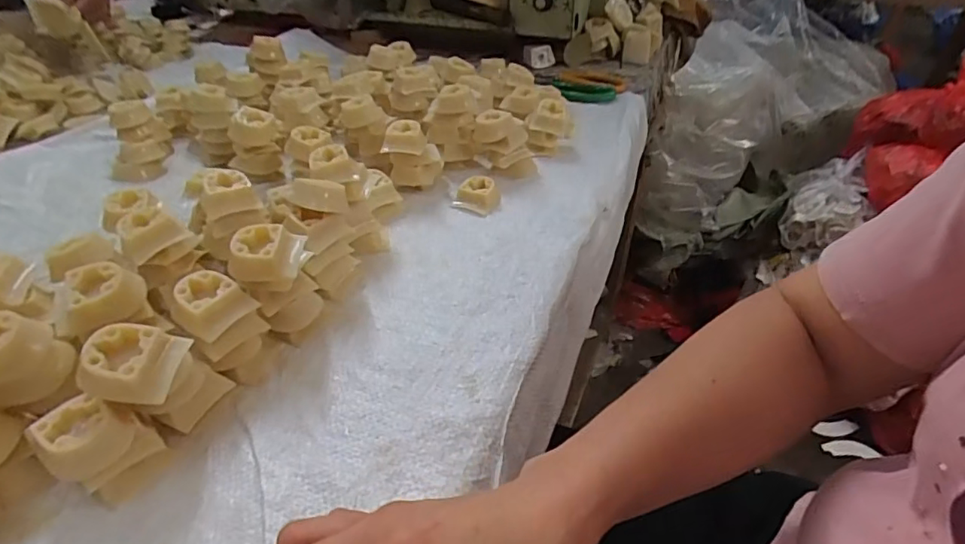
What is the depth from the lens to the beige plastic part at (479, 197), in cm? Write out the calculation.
Edges: (452, 202), (500, 202)
Actual span across the view ≈ 4.5 cm
Apparent span = 500 - 452 = 48 px
Focal length ≈ 550 px
Distance from the camera = focal length * actual span / apparent span = 550 * 4.5 / 48 = 51.6 cm
